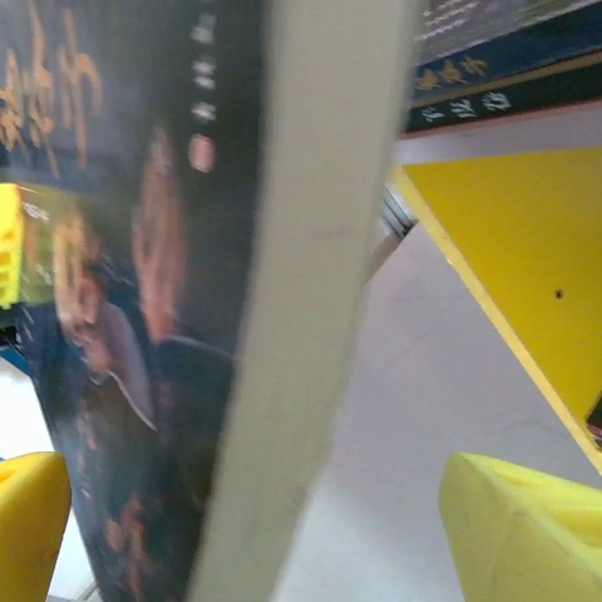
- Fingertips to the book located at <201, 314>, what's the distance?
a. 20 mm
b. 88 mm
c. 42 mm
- c. 42 mm
